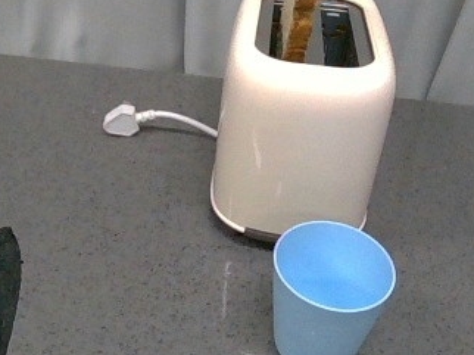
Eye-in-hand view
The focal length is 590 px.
How far away does the cream toaster at (303,125) sit from the point where this was shot? Round it. Answer: 43cm
Would a move to the left bring the gripper in line with the cream toaster at (303,125)? Answer yes or no. Answer: no
